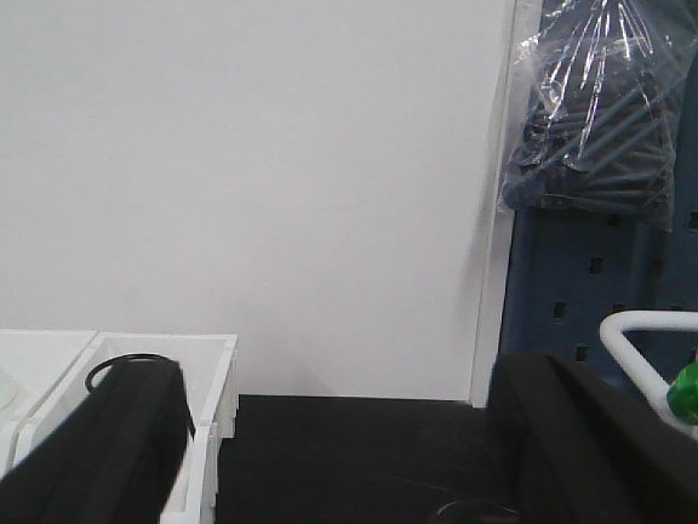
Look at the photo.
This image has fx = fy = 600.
If I'm looking through this camera, how far away is the pegboard at <629, 271>, in centimeters? Answer in JSON.
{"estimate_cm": 70.1}
Work out how far pixel <526, 229> is from the camera's viewpoint. [centimeters] Answer in JSON.
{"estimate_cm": 68.5}
Give me the direct distance from the pegboard at <629, 271> to pixel <104, 442>. [centimeters] Answer in JSON.
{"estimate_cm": 71.0}
Distance of pixel <40, 166> from the lens, in centimeters? Answer in JSON.
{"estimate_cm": 68.0}
closest to cam between pixel <104, 442> and pixel <160, 176>? Answer in JSON.
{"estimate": "pixel <104, 442>"}
how far pixel <11, 109> from pixel <619, 337>
[centimeters] Answer in JSON.
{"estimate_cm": 66.3}
From pixel <526, 229>, how far is pixel <160, 176>, in centimeters? Answer in JSON.
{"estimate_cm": 42.0}
